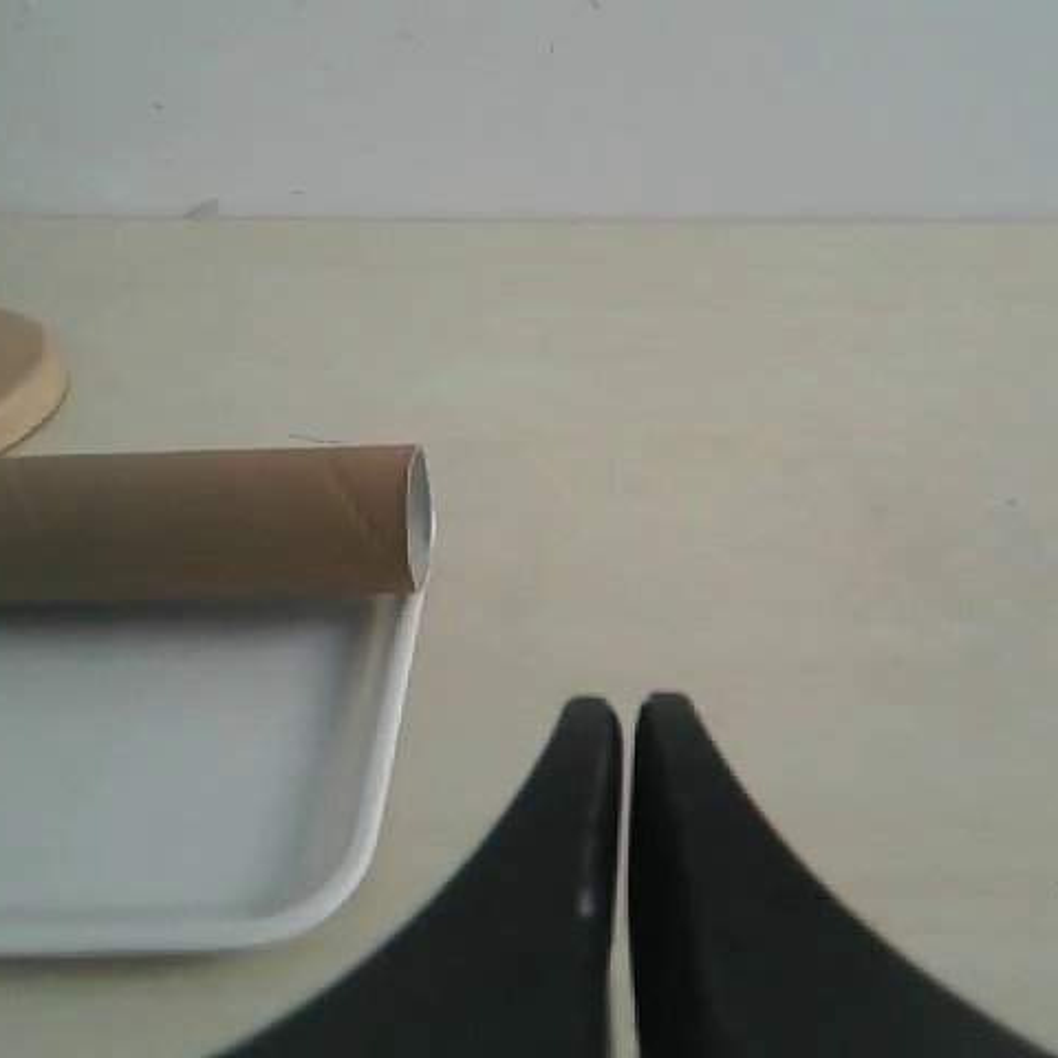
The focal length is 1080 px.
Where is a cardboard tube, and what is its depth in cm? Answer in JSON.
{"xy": [281, 519], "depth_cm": 34.4}
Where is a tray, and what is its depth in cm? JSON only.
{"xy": [164, 776], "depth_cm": 32.7}
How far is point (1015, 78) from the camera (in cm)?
61.4
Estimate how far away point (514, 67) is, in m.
0.602
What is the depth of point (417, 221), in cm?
66.2
